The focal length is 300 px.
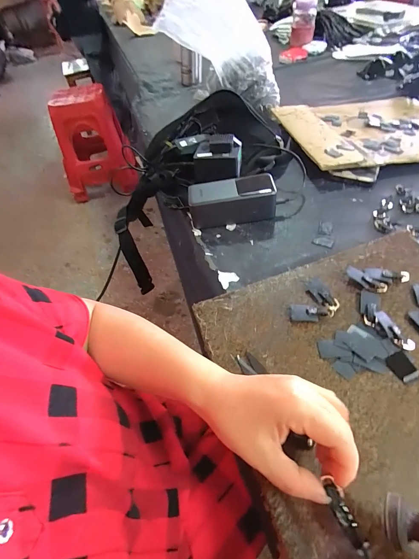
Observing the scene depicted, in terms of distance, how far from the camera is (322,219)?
449 millimetres

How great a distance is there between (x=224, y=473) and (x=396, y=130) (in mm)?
673

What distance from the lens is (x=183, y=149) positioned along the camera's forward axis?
554 mm

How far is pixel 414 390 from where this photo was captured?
0.26 metres

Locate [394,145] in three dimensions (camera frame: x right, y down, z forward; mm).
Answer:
(333, -241, 535)

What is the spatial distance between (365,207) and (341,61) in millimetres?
756

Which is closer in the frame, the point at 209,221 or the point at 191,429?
the point at 191,429

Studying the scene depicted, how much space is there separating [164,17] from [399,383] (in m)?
0.73

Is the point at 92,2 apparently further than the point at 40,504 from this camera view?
Yes

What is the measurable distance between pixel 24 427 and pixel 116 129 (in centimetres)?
207.1

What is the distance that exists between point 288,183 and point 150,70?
87.2 centimetres

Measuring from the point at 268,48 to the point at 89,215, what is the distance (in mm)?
1684

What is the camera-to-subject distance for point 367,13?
134.7 cm

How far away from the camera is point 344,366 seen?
0.28 m

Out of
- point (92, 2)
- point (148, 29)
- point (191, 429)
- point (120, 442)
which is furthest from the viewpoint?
point (92, 2)

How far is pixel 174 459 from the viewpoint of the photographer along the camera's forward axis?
0.33 meters

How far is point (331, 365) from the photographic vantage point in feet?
0.94

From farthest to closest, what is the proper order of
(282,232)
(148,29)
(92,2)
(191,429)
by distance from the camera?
(92,2) → (148,29) → (282,232) → (191,429)

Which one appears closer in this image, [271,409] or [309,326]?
[271,409]

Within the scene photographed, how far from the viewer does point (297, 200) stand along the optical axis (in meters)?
0.48

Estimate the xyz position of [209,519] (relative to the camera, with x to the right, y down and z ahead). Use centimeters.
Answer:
(0.0, 24.4, 29.7)

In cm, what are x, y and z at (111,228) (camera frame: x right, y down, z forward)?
(-60.7, -31.4, 183.7)

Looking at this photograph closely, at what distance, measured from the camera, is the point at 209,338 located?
0.32 m
